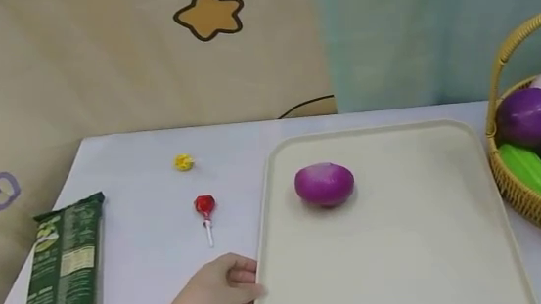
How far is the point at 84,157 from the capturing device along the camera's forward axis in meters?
0.77

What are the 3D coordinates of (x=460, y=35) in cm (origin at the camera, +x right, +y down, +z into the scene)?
(24.9, -17.2, 56.1)

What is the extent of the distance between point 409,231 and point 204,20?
1.273ft

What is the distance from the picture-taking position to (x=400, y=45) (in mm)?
589

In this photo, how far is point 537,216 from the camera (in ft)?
1.55

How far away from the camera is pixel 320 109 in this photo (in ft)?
2.36

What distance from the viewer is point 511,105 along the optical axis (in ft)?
1.67

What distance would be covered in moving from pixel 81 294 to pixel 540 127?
0.57m

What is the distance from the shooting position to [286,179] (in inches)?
25.34

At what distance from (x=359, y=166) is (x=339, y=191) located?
0.08 meters

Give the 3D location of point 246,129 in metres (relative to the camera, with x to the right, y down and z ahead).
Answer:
(-0.035, -0.041, 0.741)

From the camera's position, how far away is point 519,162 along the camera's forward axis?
498mm

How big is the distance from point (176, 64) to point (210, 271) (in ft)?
1.05

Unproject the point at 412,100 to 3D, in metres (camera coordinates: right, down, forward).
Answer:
(0.218, -0.088, 0.677)

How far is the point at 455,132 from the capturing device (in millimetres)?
624

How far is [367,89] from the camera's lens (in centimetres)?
66.7
